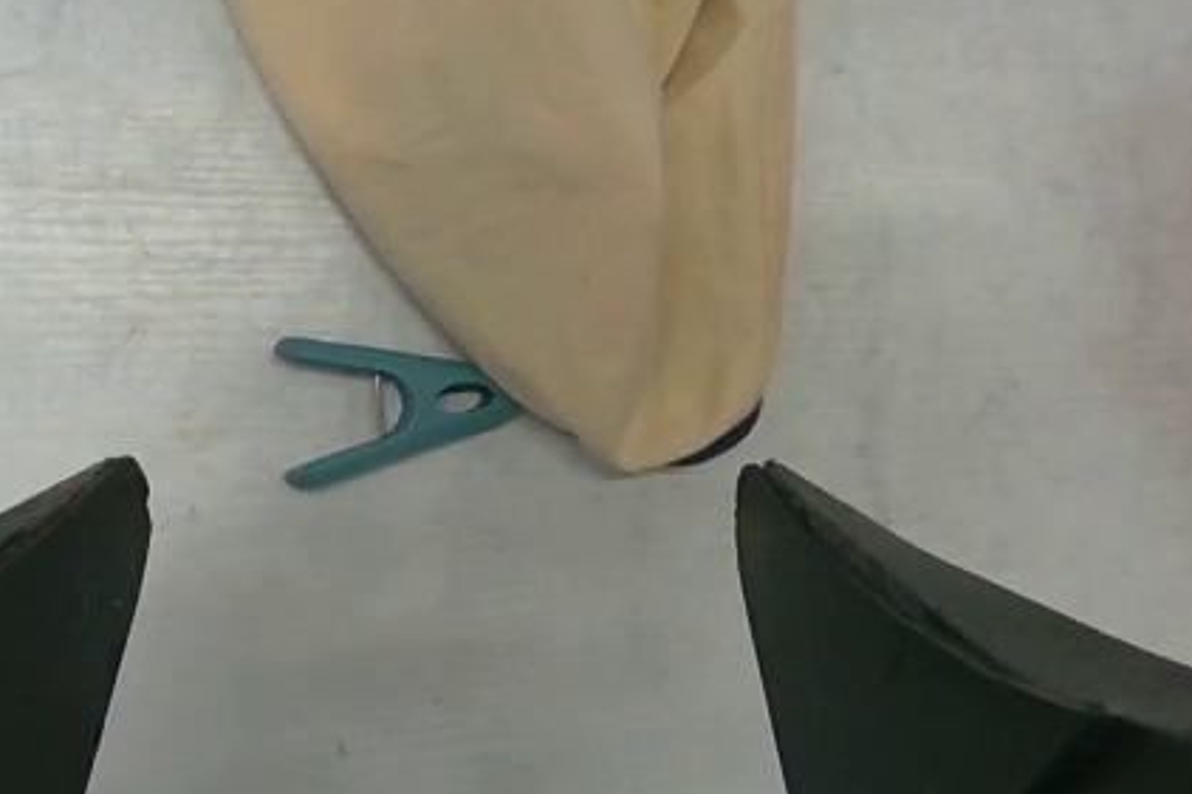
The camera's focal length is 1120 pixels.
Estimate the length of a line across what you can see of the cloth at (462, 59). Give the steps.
Actual size ≈ 12.8 cm
Edge pixels: (253, 52), (792, 72)
Size in pixels = √((792 − 253)² + (72 − 52)²) = 539 px
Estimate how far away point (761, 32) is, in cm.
25.9
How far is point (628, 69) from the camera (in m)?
0.237
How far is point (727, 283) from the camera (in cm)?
26.1
